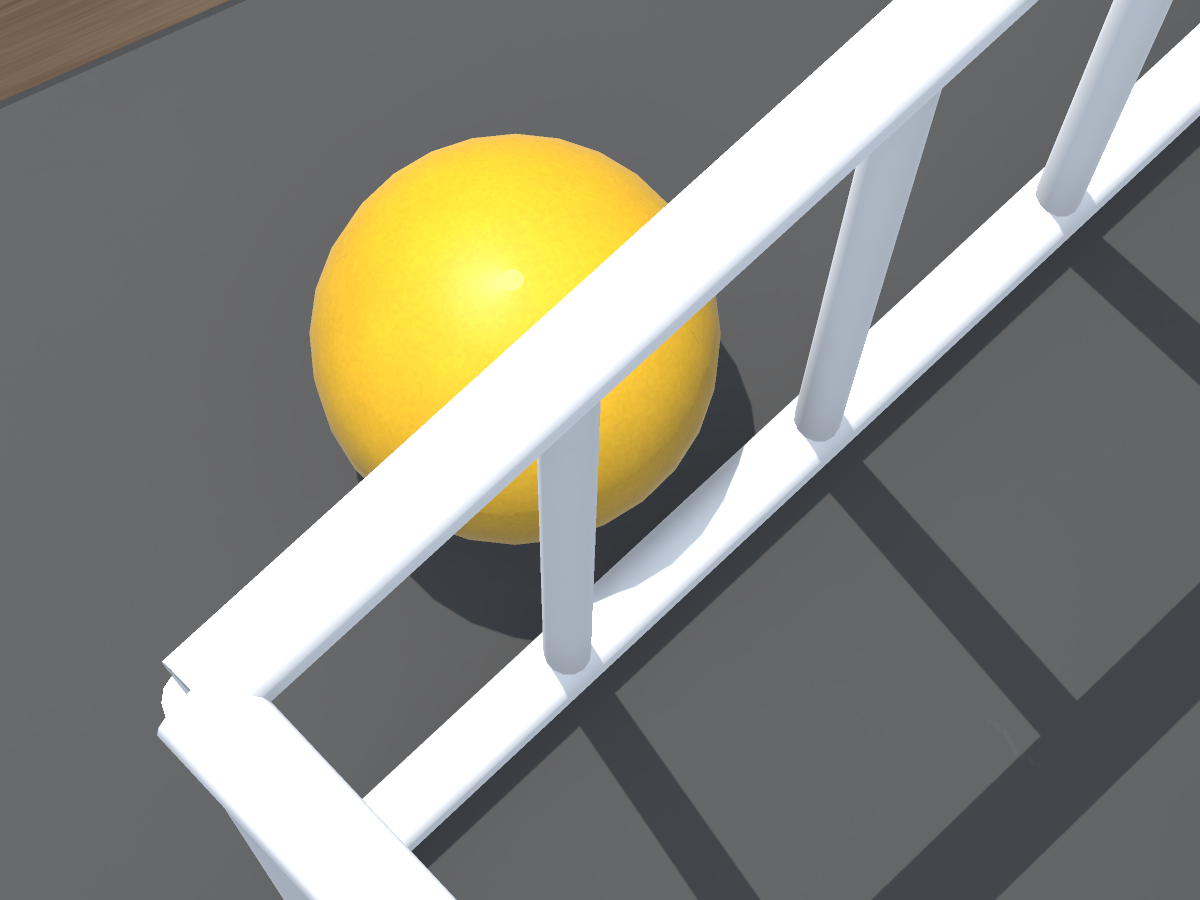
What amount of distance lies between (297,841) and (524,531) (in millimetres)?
158

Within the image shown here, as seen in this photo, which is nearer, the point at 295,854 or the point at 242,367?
the point at 295,854

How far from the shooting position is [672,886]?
525 millimetres

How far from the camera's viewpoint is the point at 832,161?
1.208 ft

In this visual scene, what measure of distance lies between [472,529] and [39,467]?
7.8 cm

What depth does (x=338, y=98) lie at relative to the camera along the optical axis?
0.555m

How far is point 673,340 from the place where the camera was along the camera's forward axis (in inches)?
19.47

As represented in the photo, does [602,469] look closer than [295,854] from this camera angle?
No

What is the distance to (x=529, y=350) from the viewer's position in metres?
0.362

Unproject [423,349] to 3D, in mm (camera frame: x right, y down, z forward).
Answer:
(-25, -14, 486)

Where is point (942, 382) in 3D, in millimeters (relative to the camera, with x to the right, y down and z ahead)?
(54, -11, 545)

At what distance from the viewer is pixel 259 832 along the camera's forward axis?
35.1 centimetres

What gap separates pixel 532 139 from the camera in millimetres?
507

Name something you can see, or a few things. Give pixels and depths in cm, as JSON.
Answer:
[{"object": "ball", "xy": [479, 290], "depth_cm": 48.5}]

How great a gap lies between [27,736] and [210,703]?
18.5 centimetres

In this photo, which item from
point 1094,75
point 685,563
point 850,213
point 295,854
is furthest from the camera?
point 685,563

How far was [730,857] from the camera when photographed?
1.726 feet

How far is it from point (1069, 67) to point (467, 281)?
0.124 metres
